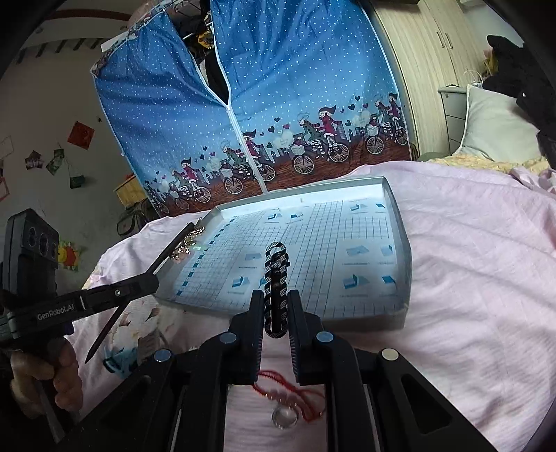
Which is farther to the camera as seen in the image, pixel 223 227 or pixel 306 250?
pixel 223 227

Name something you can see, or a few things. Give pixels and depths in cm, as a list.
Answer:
- tray (400, 243): 20.5 cm

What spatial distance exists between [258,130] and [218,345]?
95.3 centimetres

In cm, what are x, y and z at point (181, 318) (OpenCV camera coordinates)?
(-13.1, 10.7, 26.6)

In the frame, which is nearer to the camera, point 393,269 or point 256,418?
point 256,418

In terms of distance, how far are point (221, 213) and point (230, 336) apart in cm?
40.7

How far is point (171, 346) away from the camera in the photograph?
22.9 centimetres

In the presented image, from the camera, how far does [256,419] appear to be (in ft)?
0.433

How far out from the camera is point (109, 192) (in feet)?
6.215

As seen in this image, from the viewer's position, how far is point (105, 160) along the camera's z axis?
1.813 meters

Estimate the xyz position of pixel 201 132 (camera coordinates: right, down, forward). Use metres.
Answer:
(-0.353, -0.530, 0.898)

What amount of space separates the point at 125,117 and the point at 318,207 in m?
1.282

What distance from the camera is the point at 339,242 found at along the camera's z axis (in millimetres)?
269

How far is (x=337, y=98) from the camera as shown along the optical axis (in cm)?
72.4

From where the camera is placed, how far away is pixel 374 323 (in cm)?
14.7

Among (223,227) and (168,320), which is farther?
(223,227)

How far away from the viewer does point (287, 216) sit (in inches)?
14.48

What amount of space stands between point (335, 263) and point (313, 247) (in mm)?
44
